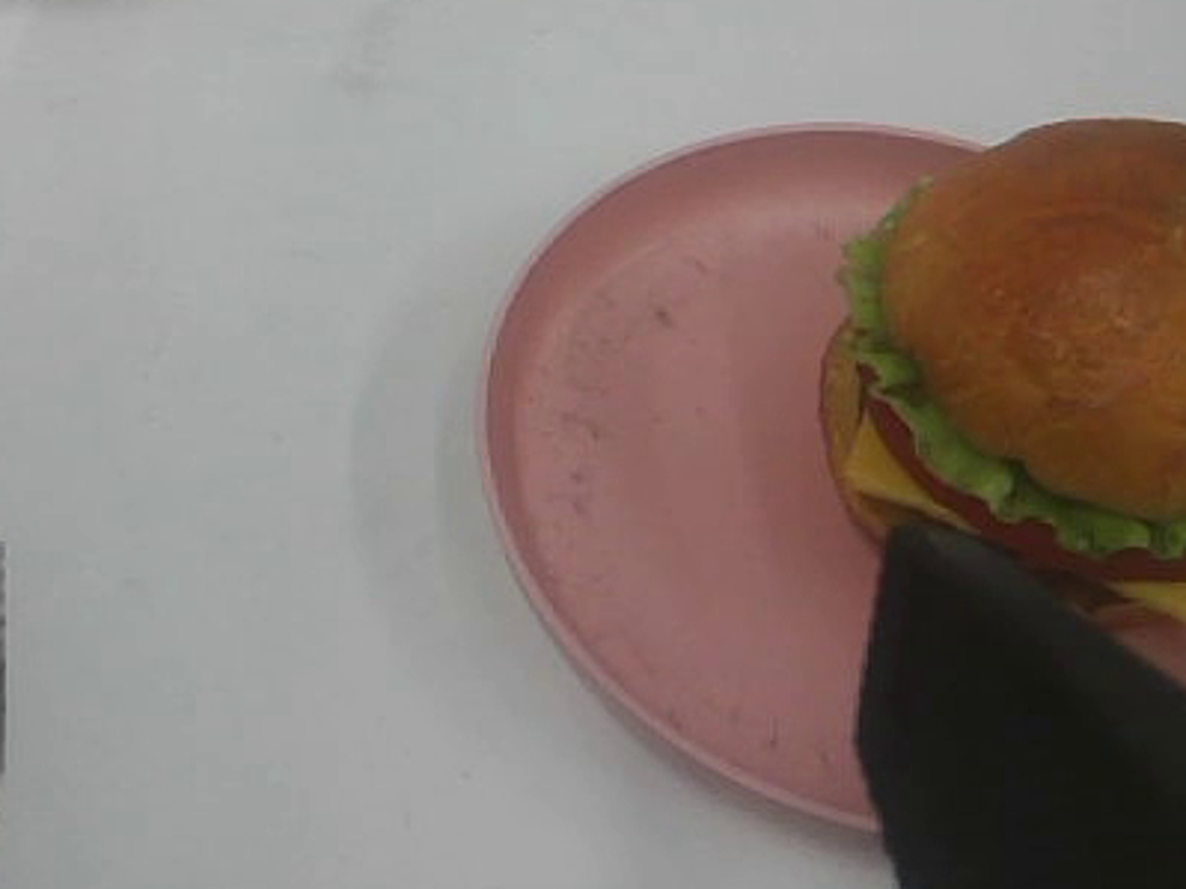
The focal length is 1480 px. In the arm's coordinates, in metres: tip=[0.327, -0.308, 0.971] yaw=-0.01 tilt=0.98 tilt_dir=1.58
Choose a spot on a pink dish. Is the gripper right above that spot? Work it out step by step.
Pink dish: pixel (673, 462)
Spot straight below the gripper: below the image
Gap right in the image ≈ 0.065 m
Gap up in the image ≈ 0.142 m
Image right, in the arm's axes = (cos(yaw), sin(yaw)) = (cos(-0.01), sin(-0.01)) = (1.000, -0.010)
Image up, in the arm's axes = (-sin(yaw), cos(yaw)) = (0.010, 1.000)
Move = gap right × image right + gap up × image up = 0.065 × (1.000, -0.010) + 0.142 × (0.010, 1.000) = (0.066, 0.141) m
Goal = tip + move = (0.327, -0.308) + (0.066, 0.141) = (0.393, -0.167) m
Length of the move = √(0.066² + 0.141²) = 0.156 m
Lined up (within 0.02 m)? 0.156 ≥ 0.02, so no
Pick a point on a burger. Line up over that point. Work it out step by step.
Burger: pixel (1116, 367)
Spot straight below the gripper: below the image
Gap right in the image ≈ 0.136 m
Gap up in the image ≈ 0.109 m
Image right, in the arm's axes = (cos(yaw), sin(yaw)) = (cos(-0.01), sin(-0.01)) = (1.000, -0.010)
Image up, in the arm's axes = (-sin(yaw), cos(yaw)) = (0.010, 1.000)
Move = gap right × image right + gap up × image up = 0.136 × (1.000, -0.010) + 0.109 × (0.010, 1.000) = (0.137, 0.108) m
Goal = tip + move = (0.327, -0.308) + (0.137, 0.108) = (0.464, -0.200) m
Length of the move = √(0.137² + 0.108²) = 0.174 m
Lined up before the move (within 0.02 m)? 0.174 ≥ 0.02, so no
